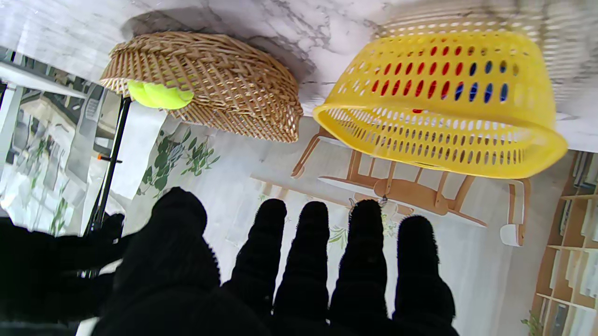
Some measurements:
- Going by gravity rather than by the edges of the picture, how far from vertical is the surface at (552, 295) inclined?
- 9°
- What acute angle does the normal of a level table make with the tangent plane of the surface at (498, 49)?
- 26°
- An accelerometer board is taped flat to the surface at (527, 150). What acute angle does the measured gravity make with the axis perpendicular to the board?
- 74°
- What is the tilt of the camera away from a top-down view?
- 86°
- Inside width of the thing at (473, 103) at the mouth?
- 16.6 cm
